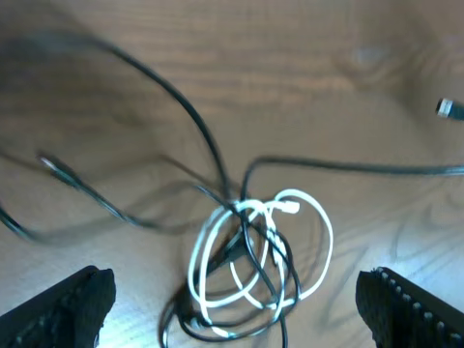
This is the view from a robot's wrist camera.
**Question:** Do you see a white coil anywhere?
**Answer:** yes

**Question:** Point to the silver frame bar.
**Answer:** silver frame bar not found

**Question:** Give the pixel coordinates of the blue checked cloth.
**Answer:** not found

